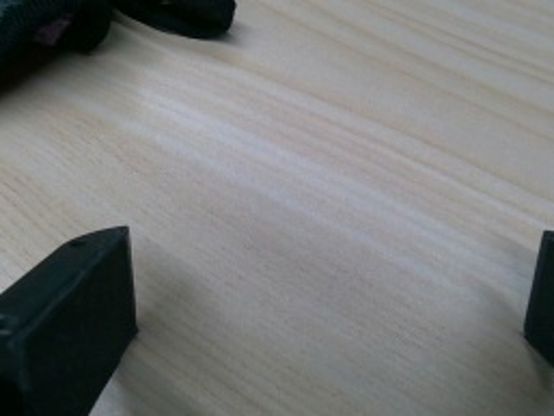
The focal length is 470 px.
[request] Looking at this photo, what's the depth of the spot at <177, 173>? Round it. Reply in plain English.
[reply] The depth is 12 cm.
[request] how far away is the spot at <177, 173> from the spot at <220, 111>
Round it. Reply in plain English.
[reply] Roughly 2 cm in a straight line.
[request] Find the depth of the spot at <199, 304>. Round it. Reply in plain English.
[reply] 10 cm, roughly.
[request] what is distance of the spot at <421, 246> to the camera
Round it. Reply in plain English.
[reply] About 11 cm from the camera.
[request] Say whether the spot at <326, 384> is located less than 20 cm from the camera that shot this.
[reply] Yes.
